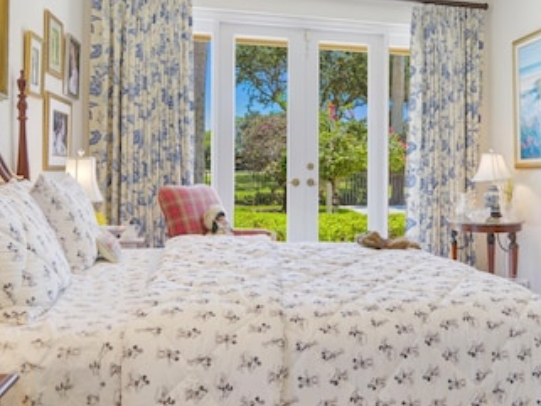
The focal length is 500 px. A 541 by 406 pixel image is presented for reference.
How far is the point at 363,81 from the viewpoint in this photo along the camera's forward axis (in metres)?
4.70

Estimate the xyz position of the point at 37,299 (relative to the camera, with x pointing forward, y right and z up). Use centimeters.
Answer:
(164, -69, -28)

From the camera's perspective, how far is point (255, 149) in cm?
458

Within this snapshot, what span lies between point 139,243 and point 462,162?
9.75 feet

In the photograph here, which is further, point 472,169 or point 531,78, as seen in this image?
point 472,169

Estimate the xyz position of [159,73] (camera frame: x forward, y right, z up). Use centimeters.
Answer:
(414, -89, 107)

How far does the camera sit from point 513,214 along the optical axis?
4.16 metres

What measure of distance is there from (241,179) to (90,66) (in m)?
1.55

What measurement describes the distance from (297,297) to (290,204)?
2.91m

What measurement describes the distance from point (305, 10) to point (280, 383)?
366 centimetres

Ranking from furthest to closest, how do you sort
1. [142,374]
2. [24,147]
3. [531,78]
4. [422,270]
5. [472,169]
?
1. [472,169]
2. [531,78]
3. [24,147]
4. [422,270]
5. [142,374]

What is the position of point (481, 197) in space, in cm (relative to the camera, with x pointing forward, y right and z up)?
(460, 201, 5)

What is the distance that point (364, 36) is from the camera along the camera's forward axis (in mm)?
4628

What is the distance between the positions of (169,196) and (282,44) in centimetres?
180

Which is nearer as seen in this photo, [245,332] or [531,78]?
[245,332]

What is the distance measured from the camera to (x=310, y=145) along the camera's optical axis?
4.62 m

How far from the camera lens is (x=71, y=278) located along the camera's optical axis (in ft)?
6.75

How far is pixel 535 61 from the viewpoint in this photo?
12.4 ft

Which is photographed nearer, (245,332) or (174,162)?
(245,332)

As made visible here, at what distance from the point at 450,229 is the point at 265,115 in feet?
6.65

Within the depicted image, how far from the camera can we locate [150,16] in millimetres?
4080

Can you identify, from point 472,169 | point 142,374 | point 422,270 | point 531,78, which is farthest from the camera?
point 472,169

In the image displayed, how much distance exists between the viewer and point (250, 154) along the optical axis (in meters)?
4.58
